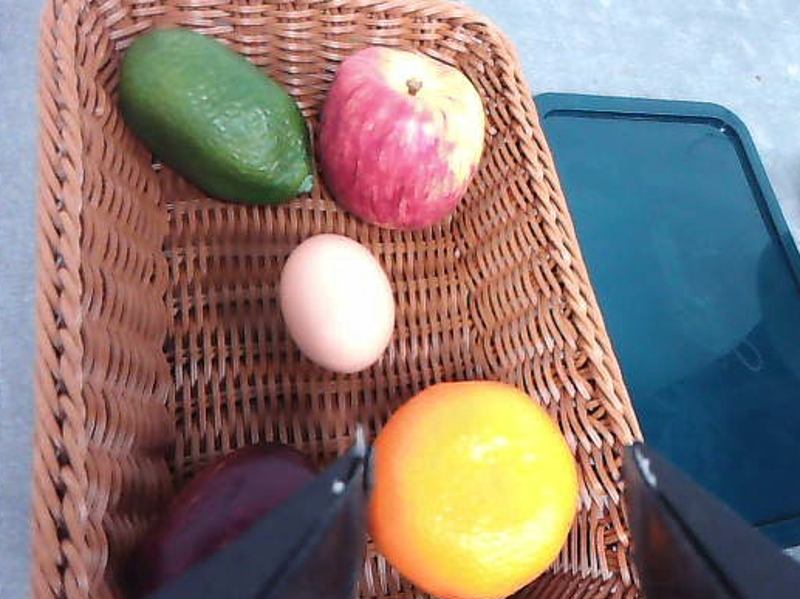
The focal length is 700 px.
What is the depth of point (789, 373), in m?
0.393
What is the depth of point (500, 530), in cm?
23.0
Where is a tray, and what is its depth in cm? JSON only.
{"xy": [745, 393], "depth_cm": 37.6}
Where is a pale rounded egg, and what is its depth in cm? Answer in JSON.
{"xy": [336, 293], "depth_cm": 26.8}
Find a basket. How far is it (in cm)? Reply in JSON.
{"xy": [170, 367], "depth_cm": 27.4}
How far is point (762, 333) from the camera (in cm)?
39.9
